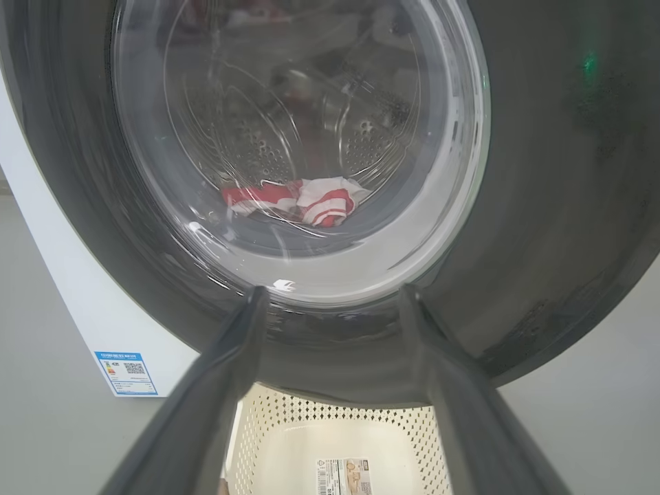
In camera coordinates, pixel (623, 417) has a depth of 57.6 cm.
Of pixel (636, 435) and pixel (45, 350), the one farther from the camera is pixel (45, 350).
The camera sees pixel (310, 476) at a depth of 46.8 cm.
